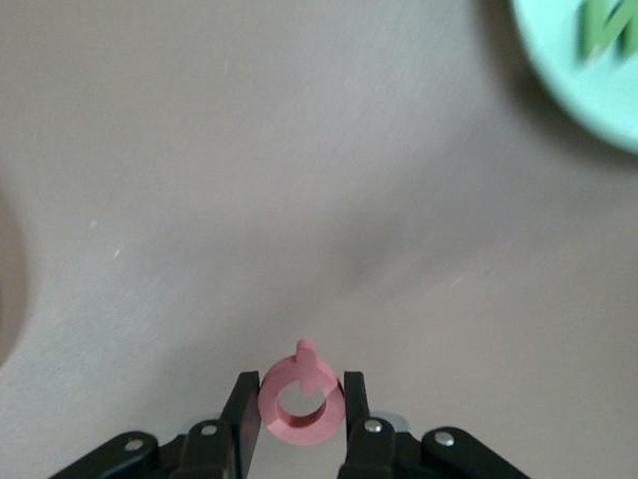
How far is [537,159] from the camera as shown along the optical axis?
0.223m

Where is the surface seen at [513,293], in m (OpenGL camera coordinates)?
(0.114, -0.032, -0.236)

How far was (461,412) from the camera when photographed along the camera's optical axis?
0.248m

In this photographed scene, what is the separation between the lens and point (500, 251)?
232mm

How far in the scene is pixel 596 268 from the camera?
23.3cm

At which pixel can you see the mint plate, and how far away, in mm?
[603, 99], 210 mm

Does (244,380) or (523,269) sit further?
(523,269)

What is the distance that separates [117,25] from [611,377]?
346mm

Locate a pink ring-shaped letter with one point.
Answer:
(300,404)

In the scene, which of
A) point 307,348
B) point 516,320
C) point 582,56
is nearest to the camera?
point 307,348

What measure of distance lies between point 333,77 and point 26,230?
0.190m

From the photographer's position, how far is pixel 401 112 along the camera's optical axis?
0.722 feet

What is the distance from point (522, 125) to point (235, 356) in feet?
0.685

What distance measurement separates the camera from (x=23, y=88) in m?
0.217

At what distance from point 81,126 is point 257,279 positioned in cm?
12.5

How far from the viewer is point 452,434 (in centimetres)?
10.6

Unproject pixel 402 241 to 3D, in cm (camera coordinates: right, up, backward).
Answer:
(4.7, -0.1, -23.1)

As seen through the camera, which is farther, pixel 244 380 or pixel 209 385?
pixel 209 385

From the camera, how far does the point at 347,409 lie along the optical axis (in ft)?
0.420
